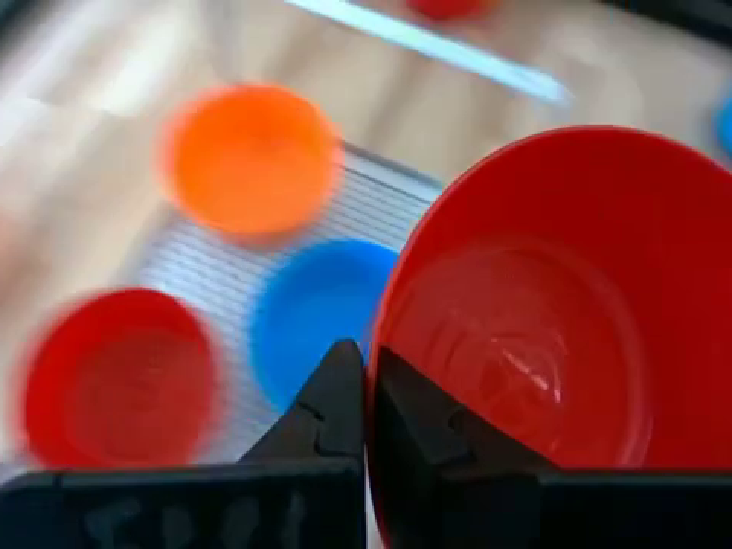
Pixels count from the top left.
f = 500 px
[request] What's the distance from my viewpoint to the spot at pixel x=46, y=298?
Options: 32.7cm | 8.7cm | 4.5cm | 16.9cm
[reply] 32.7cm
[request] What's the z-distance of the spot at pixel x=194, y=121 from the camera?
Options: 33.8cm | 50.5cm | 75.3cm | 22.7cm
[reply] 33.8cm
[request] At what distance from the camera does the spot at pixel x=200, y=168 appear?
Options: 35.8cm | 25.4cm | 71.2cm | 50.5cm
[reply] 35.8cm
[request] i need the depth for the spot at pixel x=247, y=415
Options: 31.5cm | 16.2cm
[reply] 31.5cm
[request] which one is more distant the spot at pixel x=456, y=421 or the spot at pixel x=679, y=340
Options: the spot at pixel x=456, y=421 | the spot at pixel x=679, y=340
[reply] the spot at pixel x=679, y=340
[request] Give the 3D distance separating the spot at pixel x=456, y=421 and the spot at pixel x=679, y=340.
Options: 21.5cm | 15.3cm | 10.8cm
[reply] 10.8cm
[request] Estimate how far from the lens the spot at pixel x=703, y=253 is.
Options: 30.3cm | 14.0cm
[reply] 14.0cm
